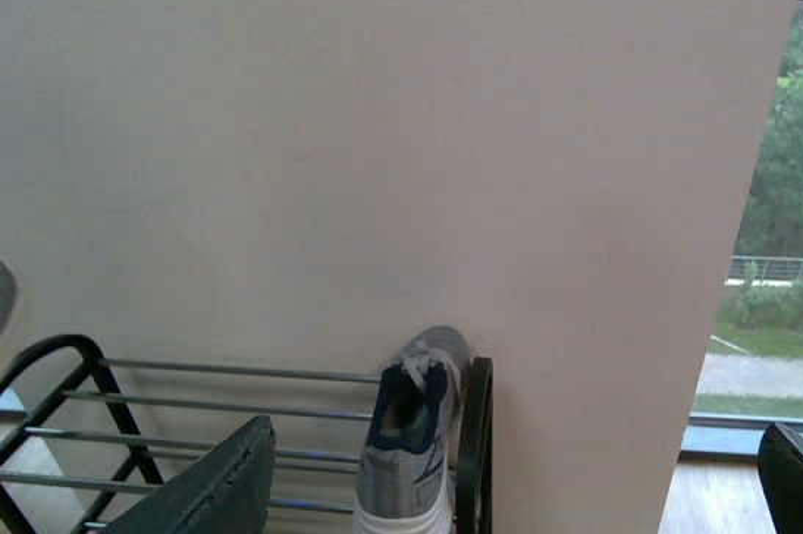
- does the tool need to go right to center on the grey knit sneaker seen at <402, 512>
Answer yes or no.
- No.
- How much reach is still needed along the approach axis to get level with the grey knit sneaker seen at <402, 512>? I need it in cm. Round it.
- Around 24 cm forward.
